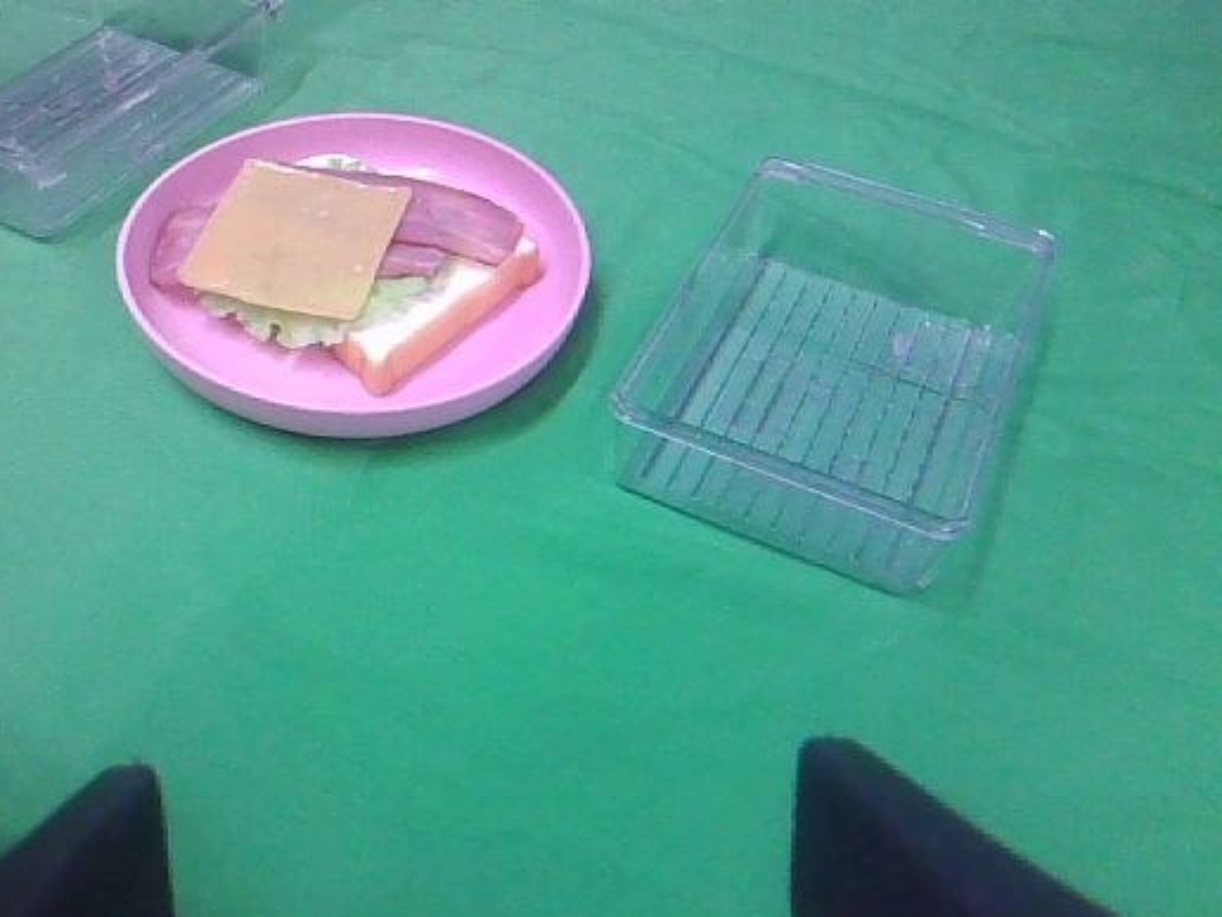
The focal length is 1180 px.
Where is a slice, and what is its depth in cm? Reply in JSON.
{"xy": [387, 349], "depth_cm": 48.1}
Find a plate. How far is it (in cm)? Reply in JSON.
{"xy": [304, 392], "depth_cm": 48.6}
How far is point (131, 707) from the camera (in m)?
0.397
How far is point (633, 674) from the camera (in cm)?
41.2
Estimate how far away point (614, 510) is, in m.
0.460
